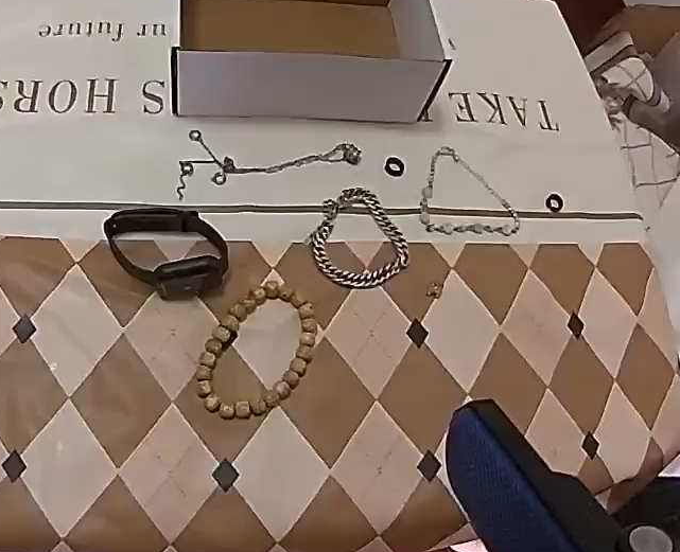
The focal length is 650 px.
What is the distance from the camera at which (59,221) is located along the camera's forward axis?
381 millimetres

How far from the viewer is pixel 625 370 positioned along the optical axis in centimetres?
44.0

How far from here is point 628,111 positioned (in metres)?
0.894

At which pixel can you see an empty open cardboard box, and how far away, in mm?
(308, 23), 480 mm

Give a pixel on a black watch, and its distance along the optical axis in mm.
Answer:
(168, 250), 391 mm

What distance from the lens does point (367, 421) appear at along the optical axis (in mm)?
385

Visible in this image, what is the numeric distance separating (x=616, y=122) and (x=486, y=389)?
1.978ft

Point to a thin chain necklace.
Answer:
[271,170]

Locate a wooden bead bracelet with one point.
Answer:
(259,354)

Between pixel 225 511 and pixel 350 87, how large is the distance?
274mm

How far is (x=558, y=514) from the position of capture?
8.8 centimetres

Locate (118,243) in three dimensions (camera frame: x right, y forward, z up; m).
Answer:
(-0.136, 0.385, 0.020)

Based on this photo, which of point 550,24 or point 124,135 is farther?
point 550,24

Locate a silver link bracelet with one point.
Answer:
[464,198]

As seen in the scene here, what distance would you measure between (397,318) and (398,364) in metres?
0.030

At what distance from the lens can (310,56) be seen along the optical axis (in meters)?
0.384

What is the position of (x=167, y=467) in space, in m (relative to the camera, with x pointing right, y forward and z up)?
(-0.092, 0.347, -0.109)

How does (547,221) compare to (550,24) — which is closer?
(547,221)

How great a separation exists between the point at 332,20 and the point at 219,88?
136 mm

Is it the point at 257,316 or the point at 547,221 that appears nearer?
the point at 257,316

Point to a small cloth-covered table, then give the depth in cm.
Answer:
(64, 374), 35.0 cm

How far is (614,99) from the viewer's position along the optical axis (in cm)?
86.1

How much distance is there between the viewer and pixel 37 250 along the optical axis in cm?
36.9
